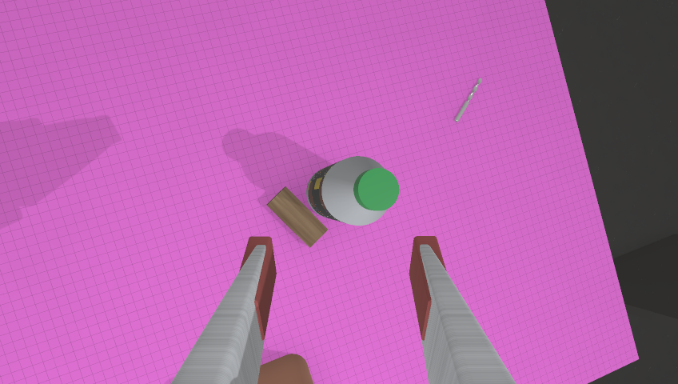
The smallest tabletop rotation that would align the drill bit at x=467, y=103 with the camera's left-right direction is 58 degrees.
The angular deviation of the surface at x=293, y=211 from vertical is 90 degrees.
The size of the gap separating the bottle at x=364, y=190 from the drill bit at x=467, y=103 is 5.7 inches.
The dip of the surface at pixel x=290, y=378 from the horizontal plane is 90 degrees.
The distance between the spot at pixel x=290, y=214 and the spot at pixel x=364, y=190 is 6.3 inches.
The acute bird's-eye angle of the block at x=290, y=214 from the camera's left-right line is 45 degrees.
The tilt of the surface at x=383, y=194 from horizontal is 0 degrees.
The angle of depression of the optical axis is 78 degrees.
